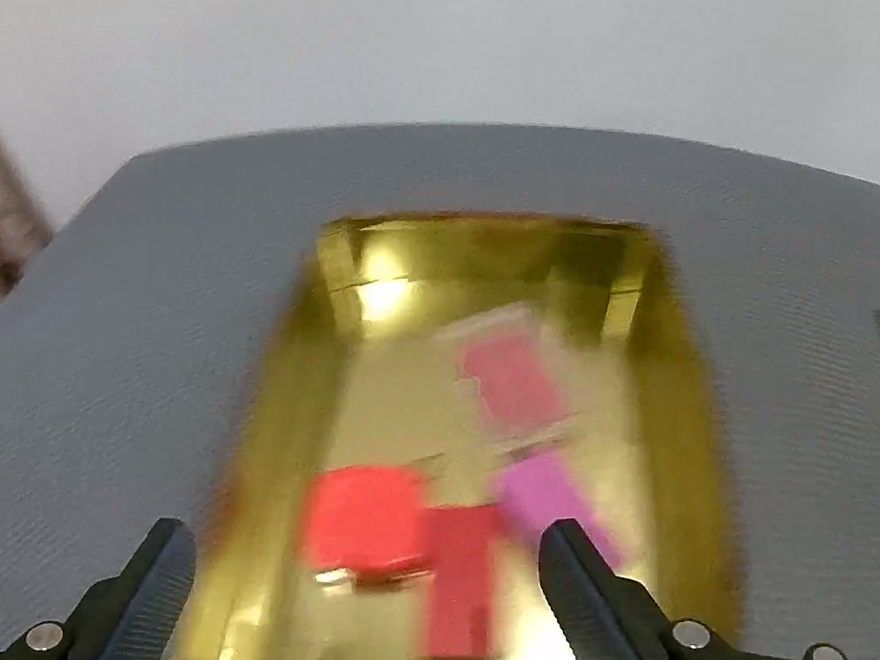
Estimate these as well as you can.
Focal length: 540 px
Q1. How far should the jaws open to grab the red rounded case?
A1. 4.5 cm

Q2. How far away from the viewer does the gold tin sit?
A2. 21.2 cm

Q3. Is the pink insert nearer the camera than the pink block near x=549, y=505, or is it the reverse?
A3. the pink block

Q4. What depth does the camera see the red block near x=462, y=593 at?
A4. 17.3 cm

